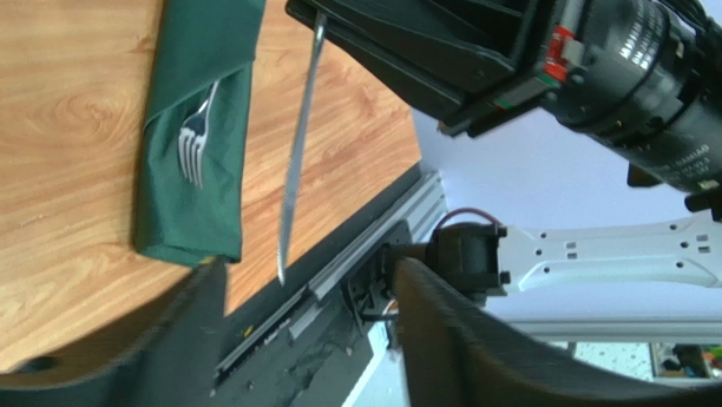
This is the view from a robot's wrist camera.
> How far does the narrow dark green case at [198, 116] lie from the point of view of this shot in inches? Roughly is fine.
14 in
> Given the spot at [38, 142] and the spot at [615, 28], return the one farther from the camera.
the spot at [38, 142]
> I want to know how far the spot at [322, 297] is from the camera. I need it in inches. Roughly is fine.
20 in
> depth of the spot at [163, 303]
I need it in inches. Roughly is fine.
4 in
